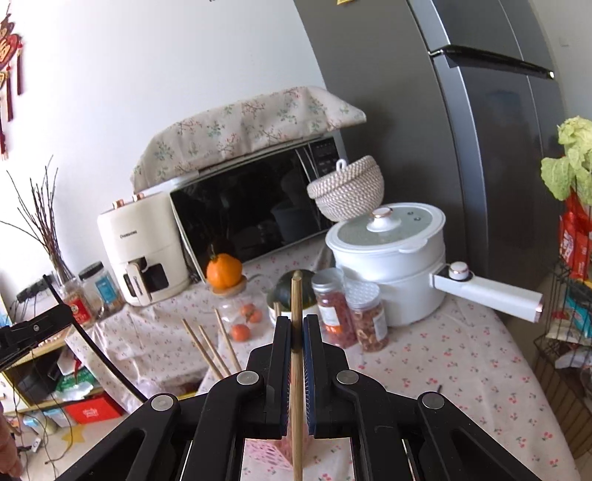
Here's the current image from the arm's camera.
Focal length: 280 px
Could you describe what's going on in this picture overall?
This is a homely kitchen corner with a table covered in a patterned cloth, holding cookware, jars and a microwave. A tall refrigerator stands behind it, and shelves and a wire rack sit at the sides. Black gripper arms reach in from the bottom, with a thin wooden stick between them.
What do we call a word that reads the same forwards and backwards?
It is called a palindrome.
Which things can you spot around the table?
I can see a microwave, an air fryer, an electric pot with a lid, a woven basket, some jars, wooden sticks and a refrigerator.
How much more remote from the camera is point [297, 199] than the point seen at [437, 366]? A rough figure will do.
34 cm.
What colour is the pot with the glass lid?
The pot is white.
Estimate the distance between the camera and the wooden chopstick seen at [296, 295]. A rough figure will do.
11 cm.
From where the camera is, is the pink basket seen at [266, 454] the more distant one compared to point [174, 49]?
No.
